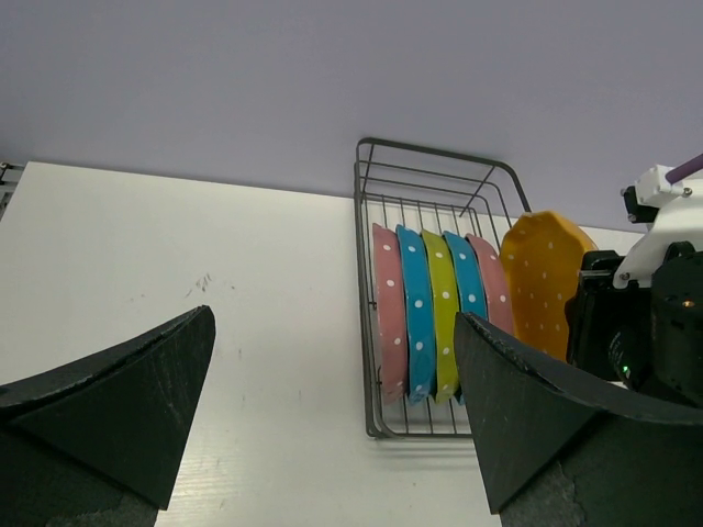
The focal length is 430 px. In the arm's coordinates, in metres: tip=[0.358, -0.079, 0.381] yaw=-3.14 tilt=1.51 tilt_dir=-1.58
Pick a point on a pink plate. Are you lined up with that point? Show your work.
Pink plate: at (387, 251)
Spot straight below the gripper: (255, 487)
Gap right in the picture: about 0.084 m
Gap up in the picture: about 0.180 m
Picture right, in the arm's axes = (cos(yaw), sin(yaw)) = (cos(-3.14), sin(-3.14)) = (-1.000, -0.002)
Picture up, in the arm's axes = (-sin(yaw), cos(yaw)) = (0.002, -1.000)
Move = gap right * picture right + gap up * picture up = 0.084 * (-1.000, -0.002) + 0.180 * (0.002, -1.000) = (-0.084, -0.180) m
New position = tip + move = (0.358, -0.079) + (-0.084, -0.180) = (0.274, -0.259) m
Length of the move = sqrt((-0.084)^2 + (-0.180)^2) = 0.199 m
Lined up (within 0.02 m)? 0.199 >= 0.02, so no
